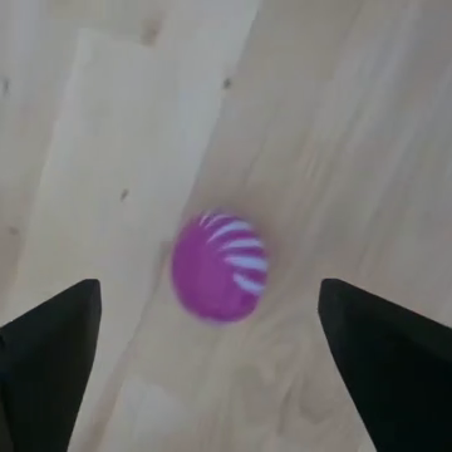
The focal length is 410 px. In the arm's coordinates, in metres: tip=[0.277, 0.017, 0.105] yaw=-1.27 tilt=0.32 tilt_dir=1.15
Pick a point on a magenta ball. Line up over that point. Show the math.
Magenta ball: at (220, 266)
Spot straight below the gripper: (242, 248)
Error right in the picture ≈ -0.009 m
Error up in the picture ≈ -0.009 m
Picture right, in the arm's axes = (cos(yaw), sin(yaw)) = (cos(-1.27), sin(-1.27)) = (0.296, -0.955)
Picture up, in the arm's axes = (-sin(yaw), cos(yaw)) = (0.955, 0.296)
Move = error right × picture right + error up × picture up = -0.009 × (0.296, -0.955) + (-0.009) × (0.955, 0.296) = (-0.011, 0.006) m
New position = tip + move = (0.277, 0.017) + (-0.011, 0.006) = (0.266, 0.023) m
Length of the move = √((-0.011)² + 0.006²) = 0.013 m
Lined up already (within 0.02 m)? 0.013 < 0.02, so yes
